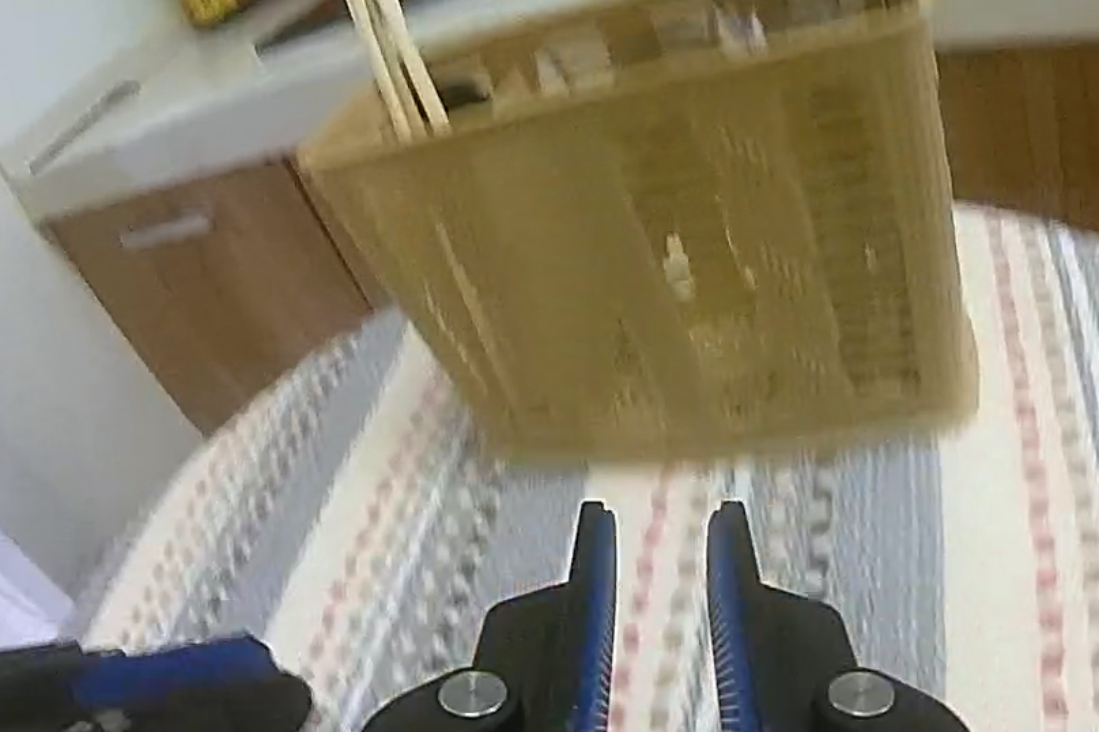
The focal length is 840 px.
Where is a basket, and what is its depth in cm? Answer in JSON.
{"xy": [684, 255], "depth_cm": 23.0}
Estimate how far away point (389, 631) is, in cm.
27.4
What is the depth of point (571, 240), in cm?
23.1
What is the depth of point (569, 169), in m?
0.214
